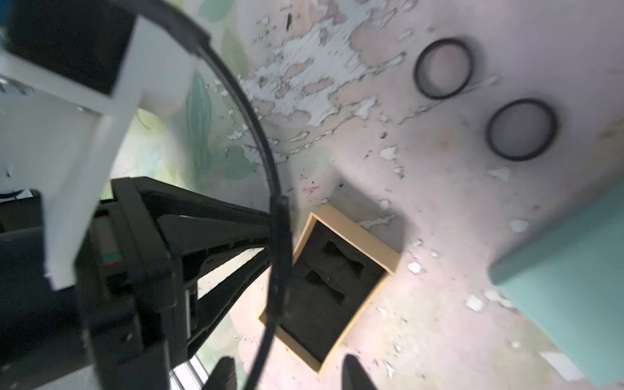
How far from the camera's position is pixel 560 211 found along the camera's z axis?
0.434 feet

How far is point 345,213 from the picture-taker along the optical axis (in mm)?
166

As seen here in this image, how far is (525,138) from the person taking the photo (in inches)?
5.20

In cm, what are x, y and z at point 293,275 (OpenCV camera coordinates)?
(-1.2, 4.4, 17.0)

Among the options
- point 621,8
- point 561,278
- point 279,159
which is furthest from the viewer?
point 279,159

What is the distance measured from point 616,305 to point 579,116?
0.07 meters

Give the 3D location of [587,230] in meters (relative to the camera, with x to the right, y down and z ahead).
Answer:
(0.109, 0.013, 0.130)

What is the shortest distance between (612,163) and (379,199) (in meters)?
0.09

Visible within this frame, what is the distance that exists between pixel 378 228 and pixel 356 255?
0.02 m

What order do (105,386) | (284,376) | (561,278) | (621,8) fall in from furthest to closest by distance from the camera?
1. (284,376)
2. (561,278)
3. (621,8)
4. (105,386)

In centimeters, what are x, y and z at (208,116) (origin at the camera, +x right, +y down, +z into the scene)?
(-7.0, -4.9, 18.8)

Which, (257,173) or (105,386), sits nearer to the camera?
(105,386)

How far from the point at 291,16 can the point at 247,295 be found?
168mm

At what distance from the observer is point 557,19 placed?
122mm

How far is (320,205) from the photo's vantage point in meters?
0.17

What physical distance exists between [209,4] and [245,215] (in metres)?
0.12

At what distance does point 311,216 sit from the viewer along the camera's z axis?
0.515ft

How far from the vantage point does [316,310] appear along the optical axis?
0.17 meters

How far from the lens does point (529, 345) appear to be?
14.5cm

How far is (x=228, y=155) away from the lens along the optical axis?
0.616ft

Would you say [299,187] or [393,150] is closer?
[393,150]

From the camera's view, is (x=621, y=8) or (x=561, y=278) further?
(x=561, y=278)

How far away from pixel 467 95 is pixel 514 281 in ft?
0.27
